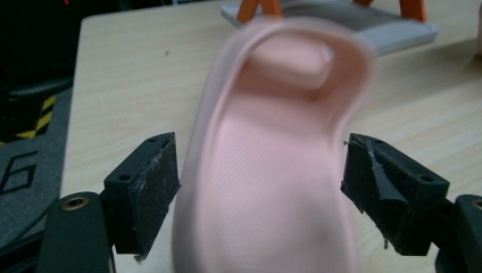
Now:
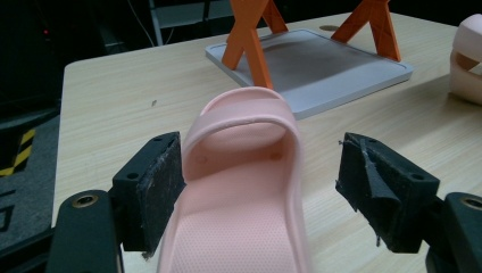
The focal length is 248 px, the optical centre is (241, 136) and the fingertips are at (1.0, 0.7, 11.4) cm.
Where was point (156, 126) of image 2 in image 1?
[170, 74]
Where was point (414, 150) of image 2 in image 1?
[431, 103]
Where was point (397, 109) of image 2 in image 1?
[419, 67]
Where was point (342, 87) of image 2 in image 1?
[361, 43]
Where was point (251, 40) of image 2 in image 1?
out of view
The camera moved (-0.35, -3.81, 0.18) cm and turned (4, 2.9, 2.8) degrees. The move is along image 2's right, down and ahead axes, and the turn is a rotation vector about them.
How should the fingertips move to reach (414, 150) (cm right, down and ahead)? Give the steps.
Match in image 1: (431, 103)
Lens distortion: small
With the camera's turn undone = (431, 103) rotated by (-4, -2.9, -2.8) degrees = (409, 113)
Disparity in y = 113 − 150 = -37 px
Pixels from centre = 113 − 136 = -23 px
Depth = (focal length × move down − pixels from centre × move ahead) ÷ disparity = (248 × (-3.81) − (-23) × 0.18) ÷ (-37) = (-944.88 − (-4.14)) ÷ (-37) = -940.74 ÷ (-37) = 25.4 cm
Right of the camera ≈ 18.0 cm
Down from the camera ≈ 1.5 cm
Offset = (right, down, depth) − fingertips = (18.0, 1.5, 25.4) − (1.0, 0.7, 11.4) = (17.0, 0.8, 14.0) cm
Is that point where the fingertips would close? no
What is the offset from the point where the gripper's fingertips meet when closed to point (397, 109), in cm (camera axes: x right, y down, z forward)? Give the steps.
Match in image 1: (419, 67)
Lens distortion: small
With the camera's turn undone = (419, 67) rotated by (-4, -2.9, -2.8) degrees = (395, 79)
Disparity in y = 79 − 109 = -30 px
Pixels from centre = 79 − 136 = -57 px
Depth = (focal length × move down − pixels from centre × move ahead) ÷ disparity = (248 × (-3.81) − (-57) × 0.18) ÷ (-30) = (-944.88 − (-10.26)) ÷ (-30) = -934.62 ÷ (-30) = 31.2 cm
Right of the camera ≈ 19.9 cm
Down from the camera ≈ -3.4 cm
Offset = (right, down, depth) − fingertips = (19.9, -3.4, 31.2) − (1.0, 0.7, 11.4) = (18.9, -4.1, 19.8) cm
Is that point where the fingertips would close? no
